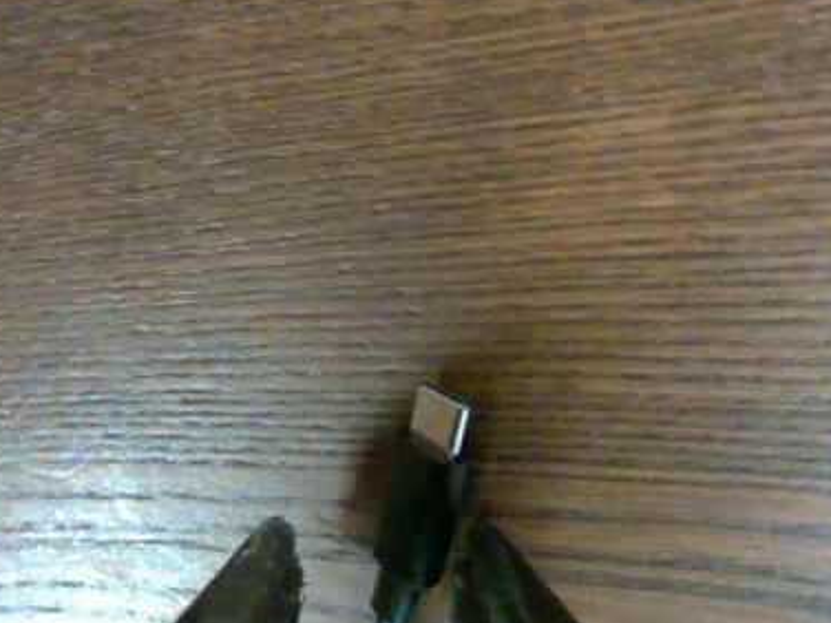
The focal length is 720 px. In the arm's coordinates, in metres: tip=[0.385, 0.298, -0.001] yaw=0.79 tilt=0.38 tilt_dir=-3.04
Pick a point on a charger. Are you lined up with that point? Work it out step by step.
Charger: at (432, 449)
Spot straight below the gripper: (388, 548)
Gap right in the image ~ 0.005 m
Gap up in the image ~ 0.015 m
Image right, in the arm's axes = (cos(yaw), sin(yaw)) = (cos(0.79), sin(0.79)) = (0.704, 0.710)
Image up, in the arm's axes = (-sin(yaw), cos(yaw)) = (-0.710, 0.704)
Move = gap right * image right + gap up * image up = 0.005 * (0.704, 0.710) + 0.015 * (-0.710, 0.704) = (-0.007, 0.014) m
Goal = tip + move = (0.385, 0.298) + (-0.007, 0.014) = (0.378, 0.312) m
Length of the move = sqrt((-0.007)**2 + 0.014**2) = 0.016 m
Lined up (within 0.02 m)? 0.016 < 0.02, so yes
